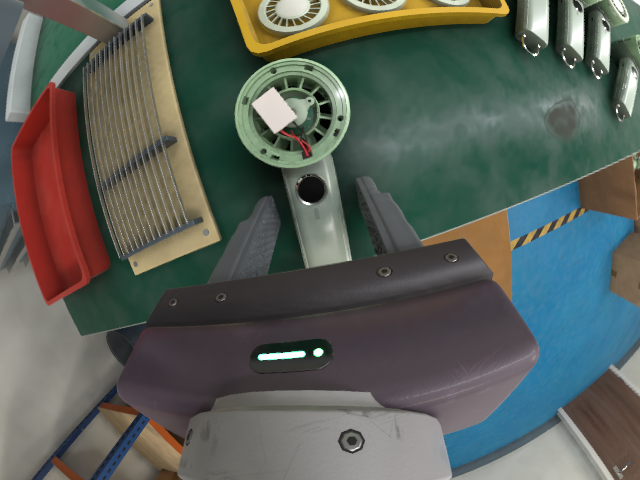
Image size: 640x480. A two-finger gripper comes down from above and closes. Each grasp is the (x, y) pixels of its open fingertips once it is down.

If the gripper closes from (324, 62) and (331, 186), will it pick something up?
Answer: Yes

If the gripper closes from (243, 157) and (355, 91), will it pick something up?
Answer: Yes

